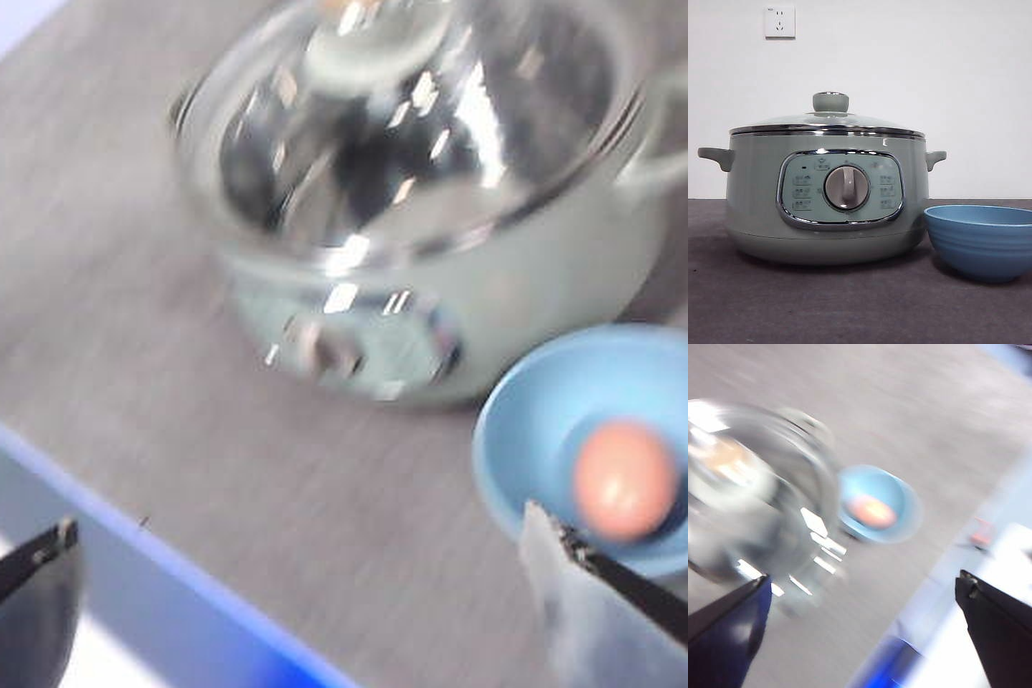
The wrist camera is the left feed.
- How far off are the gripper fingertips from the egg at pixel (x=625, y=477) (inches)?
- 10.5 inches
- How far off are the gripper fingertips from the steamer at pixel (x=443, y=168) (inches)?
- 16.1 inches
